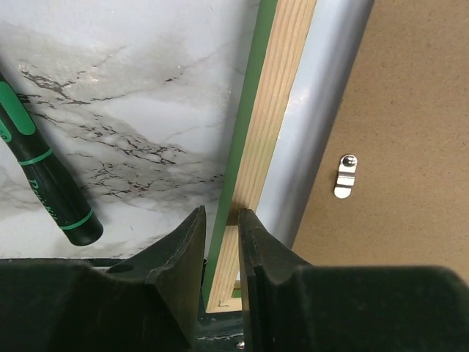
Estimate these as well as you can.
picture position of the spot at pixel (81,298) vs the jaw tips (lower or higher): lower
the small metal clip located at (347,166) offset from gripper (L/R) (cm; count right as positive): +7.4
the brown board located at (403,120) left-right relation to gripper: right
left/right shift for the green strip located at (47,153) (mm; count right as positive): -74
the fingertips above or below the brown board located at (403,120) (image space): below
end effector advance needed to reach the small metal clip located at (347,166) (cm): 3.7
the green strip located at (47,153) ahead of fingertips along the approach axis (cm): 0.5
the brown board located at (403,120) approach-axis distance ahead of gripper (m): 0.048
